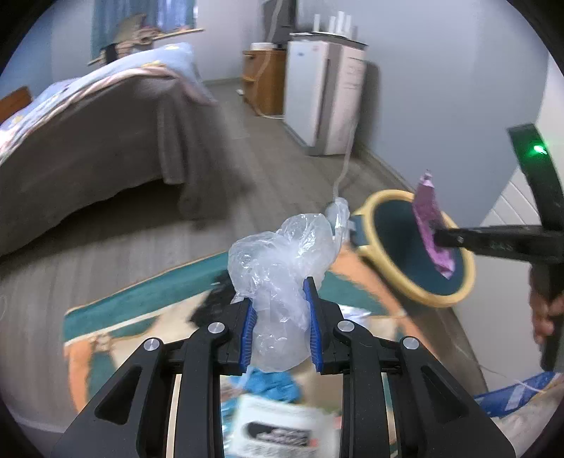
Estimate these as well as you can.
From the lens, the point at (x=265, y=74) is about 115.0 cm away.
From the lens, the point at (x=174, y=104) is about 45.0 cm away.
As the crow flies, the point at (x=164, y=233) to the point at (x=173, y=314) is 47.0 cm.
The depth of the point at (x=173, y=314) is 24.7 cm.
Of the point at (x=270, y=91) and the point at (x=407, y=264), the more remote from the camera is the point at (x=270, y=91).
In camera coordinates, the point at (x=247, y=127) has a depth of 122.8 cm.
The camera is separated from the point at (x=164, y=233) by 63.6 cm.
